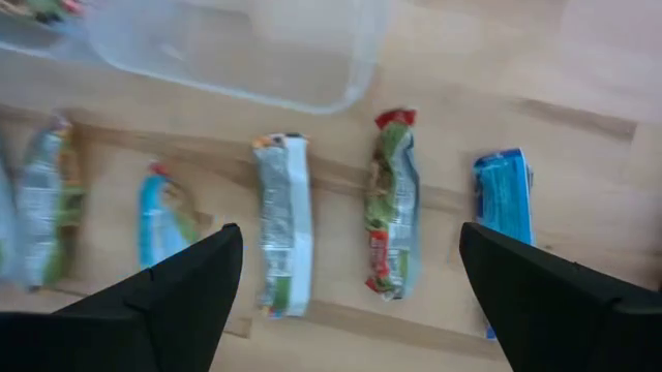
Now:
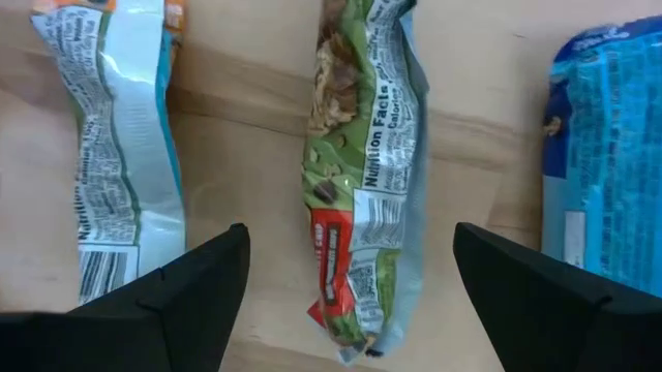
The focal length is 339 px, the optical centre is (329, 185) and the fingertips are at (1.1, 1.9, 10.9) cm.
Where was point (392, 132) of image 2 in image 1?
[404, 198]
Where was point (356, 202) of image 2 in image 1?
[389, 228]
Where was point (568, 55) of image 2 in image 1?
[479, 164]
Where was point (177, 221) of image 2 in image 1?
[308, 236]
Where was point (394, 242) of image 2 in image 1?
[406, 246]
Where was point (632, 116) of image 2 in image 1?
[505, 190]
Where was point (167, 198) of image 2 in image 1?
[306, 226]
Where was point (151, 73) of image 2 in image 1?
[305, 173]
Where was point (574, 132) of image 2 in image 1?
[484, 197]
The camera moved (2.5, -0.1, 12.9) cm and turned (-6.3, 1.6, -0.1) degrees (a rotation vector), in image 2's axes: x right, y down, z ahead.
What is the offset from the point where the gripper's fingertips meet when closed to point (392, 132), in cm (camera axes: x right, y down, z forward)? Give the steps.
Same point in image 1: (404, 198)
Lens distortion: small
Without the rotation = (404, 198) rotated by (6.3, -1.6, 0.1) degrees = (394, 161)
Parallax in y = 161 - 132 = 29 px
Pixels from centre = 161 - 185 = -24 px
Depth = (focal length · move down - pixels from centre · move ahead) / parallax = (339 · (-0.1) - (-24) · 12.9) / 29 = (-33.9 - (-309.6)) / 29 = 275.7 / 29 = 9.5 cm
Right of the camera = (x - centre x) · depth / focal length = (392 - 329) · 9.5 / 339 = 1.8 cm
Down from the camera = (y - centre y) · depth / focal length = (132 - 185) · 9.5 / 339 = -1.5 cm
Offset = (right, down, depth) - fingertips = (1.8, -1.5, 9.5) - (1.1, 1.9, 10.9) = (0.7, -3.4, -1.4) cm
Between the fingers? no
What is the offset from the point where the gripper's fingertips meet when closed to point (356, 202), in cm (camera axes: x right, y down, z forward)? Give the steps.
Same point in image 1: (389, 228)
Lens distortion: small, but the parallax is too slight for a reliable depth
Estimated depth ≈ 9.6 cm
Right of the camera = (x - centre x) · depth / focal length = (356 - 329) · 9.6 / 339 = 0.8 cm
Down from the camera = (y - centre y) · depth / focal length = (202 - 185) · 9.6 / 339 = 0.5 cm
Offset = (right, down, depth) - fingertips = (0.8, 0.5, 9.6) - (1.1, 1.9, 10.9) = (-0.3, -1.4, -1.3) cm
Between the fingers? maybe
